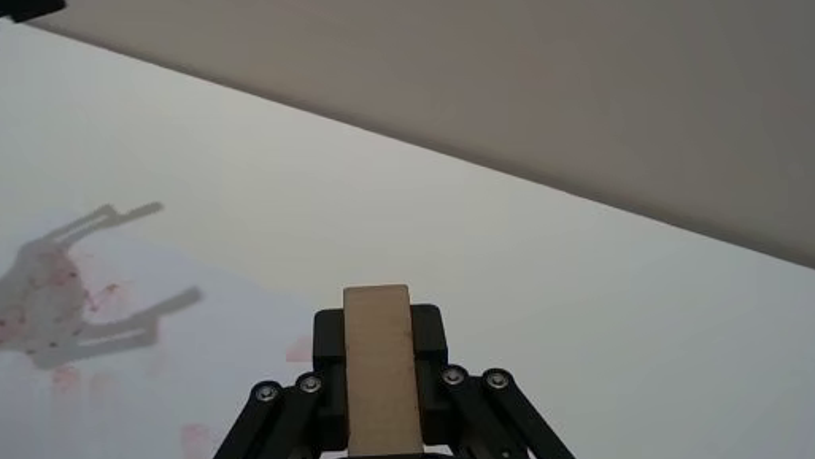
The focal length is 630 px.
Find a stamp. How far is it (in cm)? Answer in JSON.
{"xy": [378, 388], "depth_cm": 14.6}
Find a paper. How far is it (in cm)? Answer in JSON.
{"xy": [61, 299], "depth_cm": 34.6}
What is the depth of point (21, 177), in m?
0.433
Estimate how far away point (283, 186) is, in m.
0.407
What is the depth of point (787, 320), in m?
0.309
